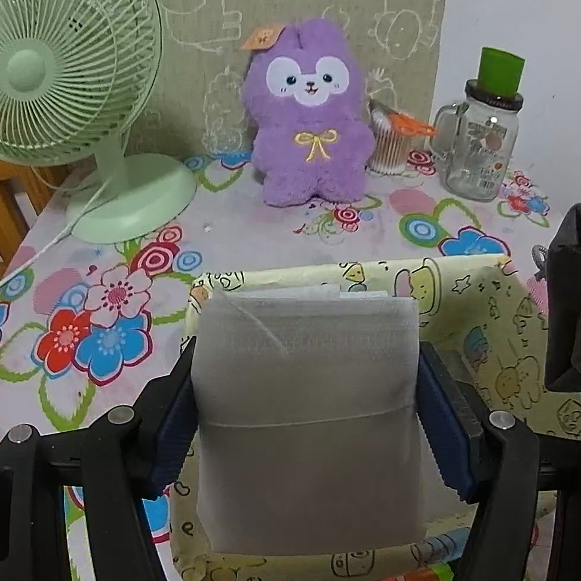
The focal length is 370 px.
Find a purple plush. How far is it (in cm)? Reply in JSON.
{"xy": [302, 85], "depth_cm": 36.3}
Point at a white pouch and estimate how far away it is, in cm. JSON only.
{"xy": [305, 390], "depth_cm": 9.2}
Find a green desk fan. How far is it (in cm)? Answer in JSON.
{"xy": [50, 37], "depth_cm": 18.2}
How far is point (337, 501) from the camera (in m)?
0.087
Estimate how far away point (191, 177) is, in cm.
44.0
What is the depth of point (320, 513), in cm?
8.6
